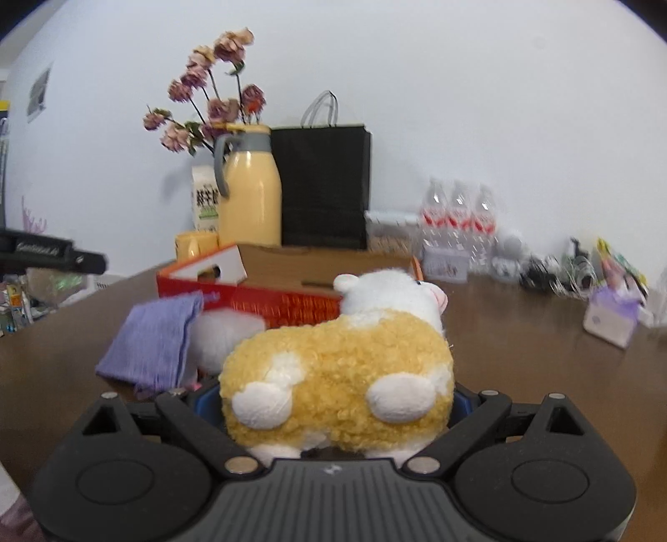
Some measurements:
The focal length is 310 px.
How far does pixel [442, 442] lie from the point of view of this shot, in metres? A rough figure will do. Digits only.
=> 0.06
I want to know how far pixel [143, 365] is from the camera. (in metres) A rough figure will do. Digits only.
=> 0.24
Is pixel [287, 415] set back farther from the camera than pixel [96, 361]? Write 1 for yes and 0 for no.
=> 0
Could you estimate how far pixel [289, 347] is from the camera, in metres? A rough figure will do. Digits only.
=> 0.10
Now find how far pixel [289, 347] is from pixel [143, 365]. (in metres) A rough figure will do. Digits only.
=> 0.21
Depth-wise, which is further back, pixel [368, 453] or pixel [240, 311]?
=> pixel [240, 311]
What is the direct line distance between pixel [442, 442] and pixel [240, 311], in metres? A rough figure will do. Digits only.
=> 0.30
